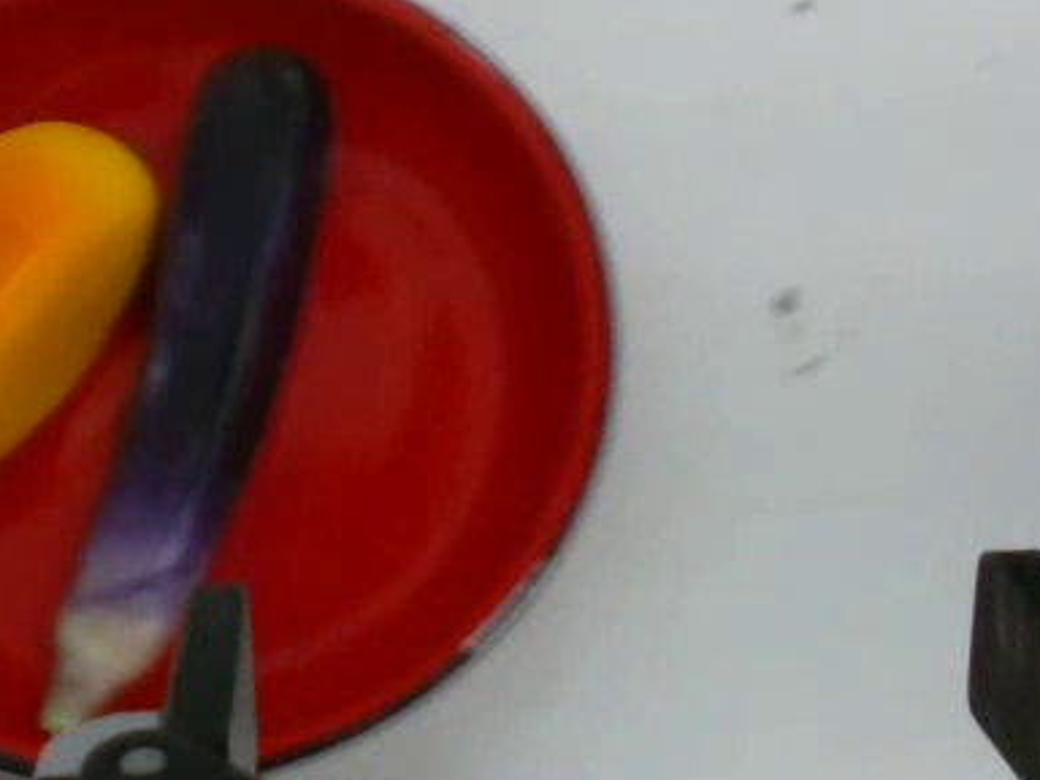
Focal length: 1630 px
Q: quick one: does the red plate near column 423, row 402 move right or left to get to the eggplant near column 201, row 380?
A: left
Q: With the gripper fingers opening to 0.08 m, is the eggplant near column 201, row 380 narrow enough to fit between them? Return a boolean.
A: true
